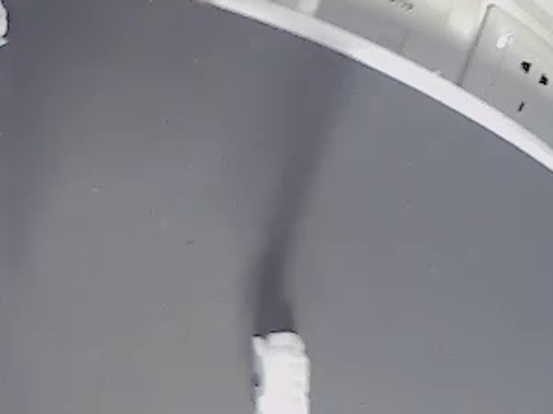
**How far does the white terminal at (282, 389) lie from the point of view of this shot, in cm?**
11.6 centimetres

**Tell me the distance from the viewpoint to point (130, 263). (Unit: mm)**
132 millimetres

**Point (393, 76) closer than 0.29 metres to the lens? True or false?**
true

